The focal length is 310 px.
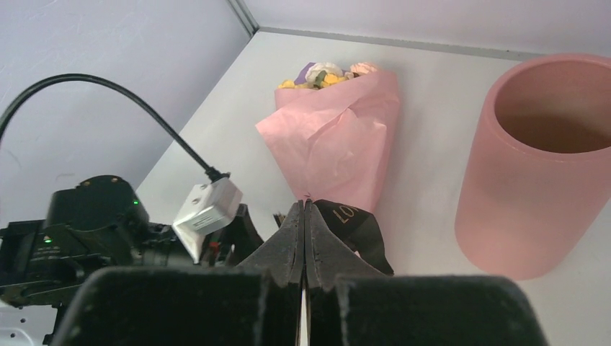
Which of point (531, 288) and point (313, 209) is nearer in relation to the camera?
point (313, 209)

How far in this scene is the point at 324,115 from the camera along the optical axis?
0.506 metres

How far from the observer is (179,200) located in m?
0.677

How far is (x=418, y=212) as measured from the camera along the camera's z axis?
0.468 m

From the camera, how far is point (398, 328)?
0.030 m

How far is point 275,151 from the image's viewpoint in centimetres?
52.0

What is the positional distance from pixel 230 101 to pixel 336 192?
429mm

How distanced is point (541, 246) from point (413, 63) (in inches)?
17.22

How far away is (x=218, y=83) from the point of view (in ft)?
2.714

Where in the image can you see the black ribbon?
(355,225)

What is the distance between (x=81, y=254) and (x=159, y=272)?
0.284m

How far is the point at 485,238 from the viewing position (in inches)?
12.47

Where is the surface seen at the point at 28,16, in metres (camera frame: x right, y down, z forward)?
(-0.505, -0.282, 0.557)

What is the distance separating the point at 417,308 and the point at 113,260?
11.83 inches

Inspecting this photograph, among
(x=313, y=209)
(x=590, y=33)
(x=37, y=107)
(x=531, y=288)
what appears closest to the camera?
(x=313, y=209)

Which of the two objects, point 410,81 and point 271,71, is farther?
point 271,71

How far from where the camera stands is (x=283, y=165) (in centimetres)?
51.9

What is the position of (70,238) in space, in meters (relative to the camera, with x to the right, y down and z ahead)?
(-0.191, 0.053, 0.246)
